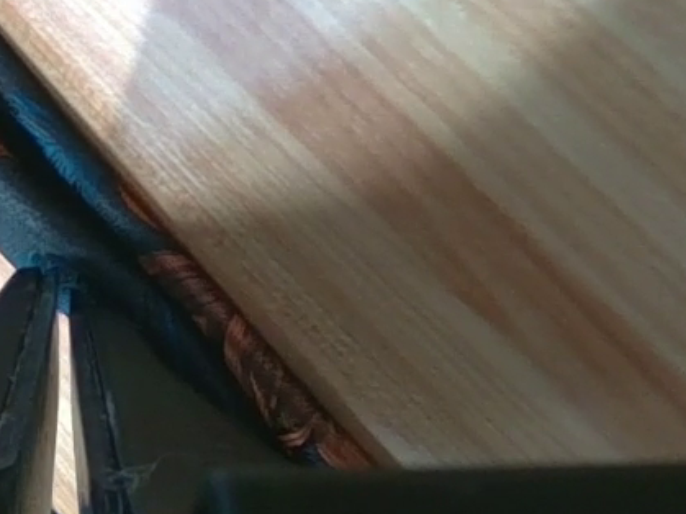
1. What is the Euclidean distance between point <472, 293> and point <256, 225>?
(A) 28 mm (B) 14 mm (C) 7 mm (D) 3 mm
A
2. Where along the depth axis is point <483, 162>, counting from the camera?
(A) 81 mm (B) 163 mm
A
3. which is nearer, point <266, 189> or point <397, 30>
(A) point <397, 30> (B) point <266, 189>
A
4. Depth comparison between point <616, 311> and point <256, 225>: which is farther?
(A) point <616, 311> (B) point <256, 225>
B
